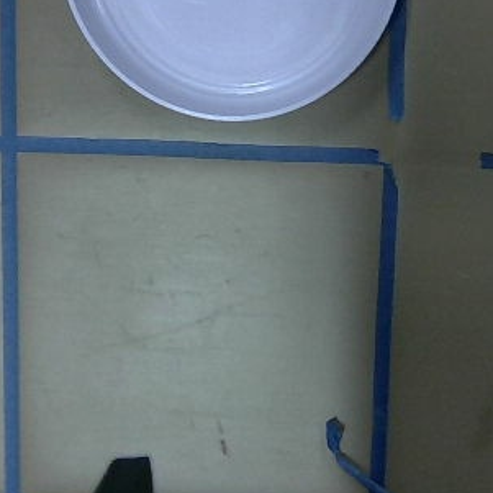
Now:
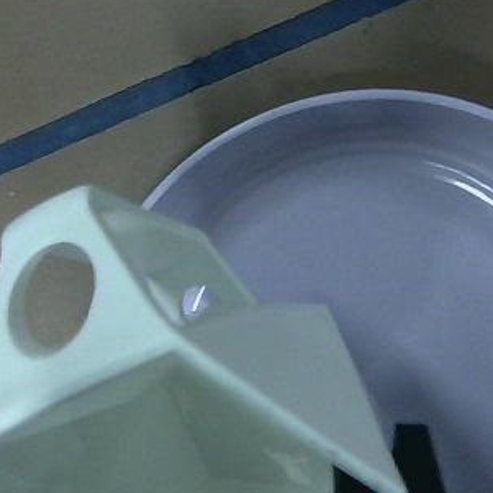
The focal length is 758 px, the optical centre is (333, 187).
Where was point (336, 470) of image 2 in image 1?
on the gripper
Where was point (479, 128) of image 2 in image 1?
out of view
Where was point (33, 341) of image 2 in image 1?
out of view
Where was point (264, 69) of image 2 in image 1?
out of view
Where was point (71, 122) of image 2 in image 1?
out of view
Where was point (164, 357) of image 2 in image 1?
out of view
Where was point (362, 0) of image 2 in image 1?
out of view
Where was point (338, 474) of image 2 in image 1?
on the gripper
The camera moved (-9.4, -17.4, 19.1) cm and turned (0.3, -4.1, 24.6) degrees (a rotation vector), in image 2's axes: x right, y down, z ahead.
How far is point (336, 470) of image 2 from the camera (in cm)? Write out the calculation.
In image 1: it moves with the camera, so can't triangulate
Depth by eye ≈ 14.2 cm
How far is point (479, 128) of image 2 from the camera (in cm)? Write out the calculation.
In image 1: out of view, so can't triangulate
Depth by eye ≈ 24.7 cm
